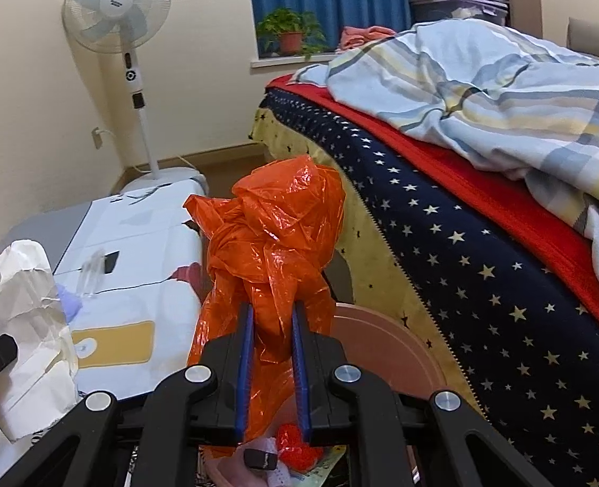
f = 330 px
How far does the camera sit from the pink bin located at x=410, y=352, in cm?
It's about 33 centimetres away.
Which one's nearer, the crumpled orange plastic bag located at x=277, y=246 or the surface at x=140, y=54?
Going with the crumpled orange plastic bag located at x=277, y=246.
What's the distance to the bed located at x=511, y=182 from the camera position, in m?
About 0.24 metres.
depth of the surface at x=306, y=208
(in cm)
Somewhere near 14 centimetres.
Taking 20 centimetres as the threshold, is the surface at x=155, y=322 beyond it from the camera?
yep
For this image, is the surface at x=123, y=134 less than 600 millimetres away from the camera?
nope
